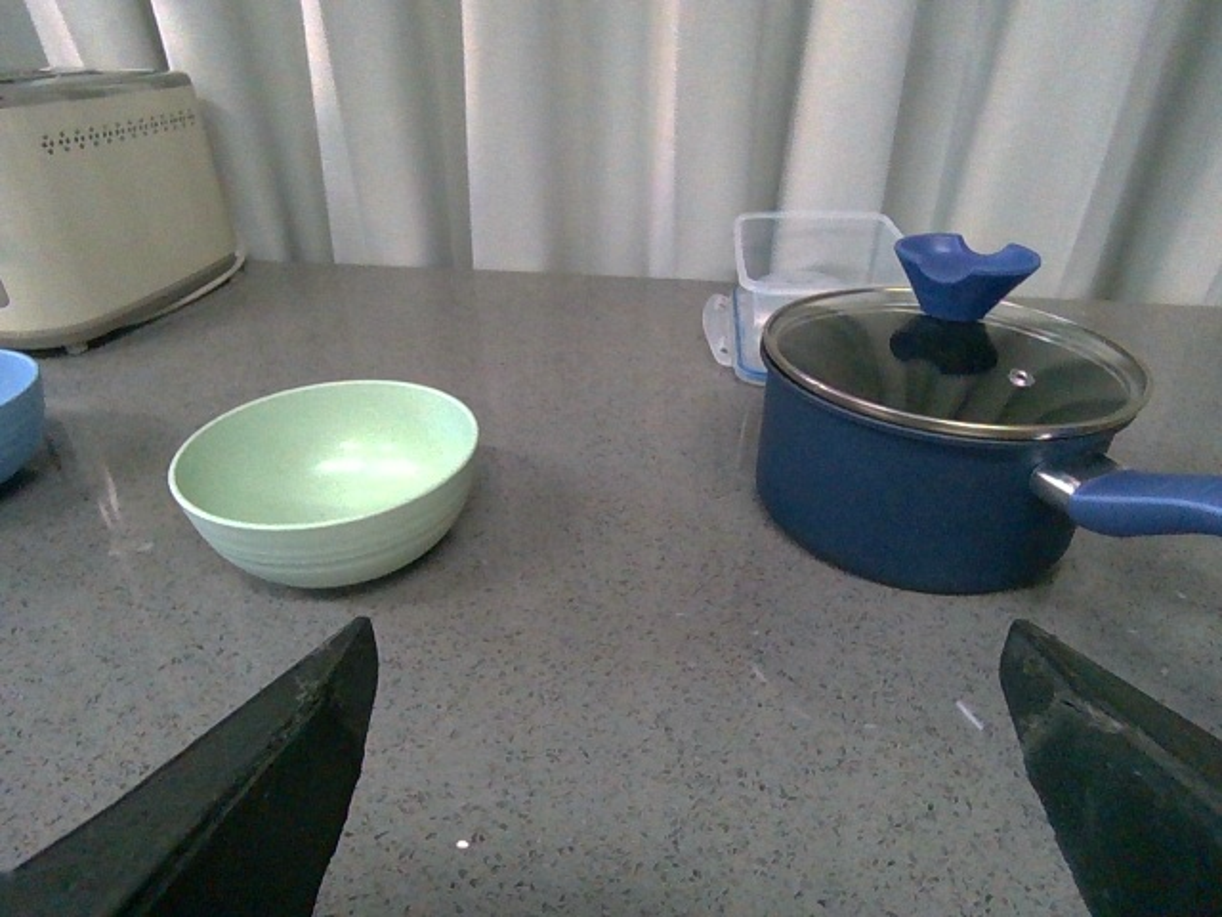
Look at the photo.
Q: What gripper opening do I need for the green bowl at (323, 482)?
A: Around 11.9 centimeters across.
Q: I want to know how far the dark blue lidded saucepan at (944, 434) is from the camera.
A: I'd say 30.2 centimeters.
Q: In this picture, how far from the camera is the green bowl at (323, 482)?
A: Roughly 40.4 centimeters from the viewpoint.
